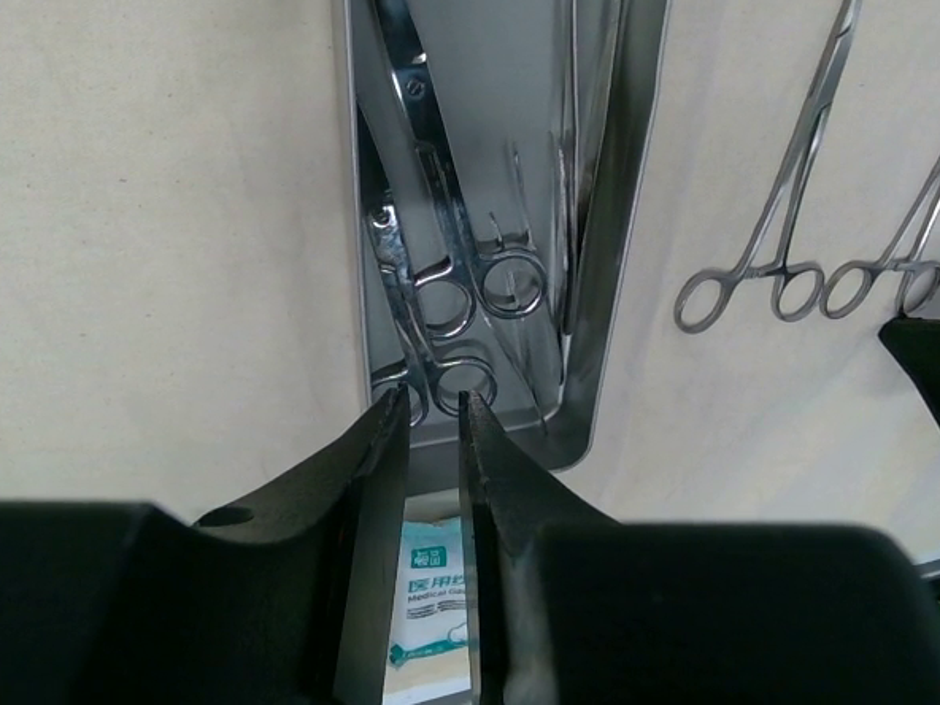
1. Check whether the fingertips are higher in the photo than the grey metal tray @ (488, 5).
No.
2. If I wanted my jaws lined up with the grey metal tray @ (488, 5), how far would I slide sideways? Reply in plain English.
1.4 centimetres to the right to line up with the grey metal tray.
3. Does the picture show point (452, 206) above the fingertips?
Yes.
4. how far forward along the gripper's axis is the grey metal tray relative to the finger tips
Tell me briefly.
Around 10.3 centimetres to go.
